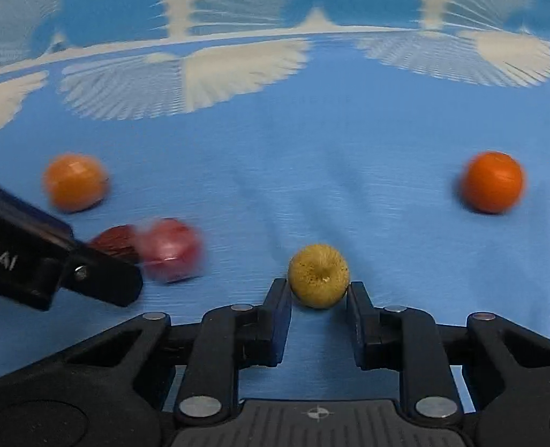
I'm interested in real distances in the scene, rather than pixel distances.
Determine the distance from point (354, 300) to point (350, 194).
Answer:
0.102 metres.
For point (350, 194) and point (500, 254), whose distance to the camera is larger?
Answer:
Point (350, 194).
If I drew a straight line from point (456, 309) to point (444, 221), how long would it be?
Answer:
0.055 metres.
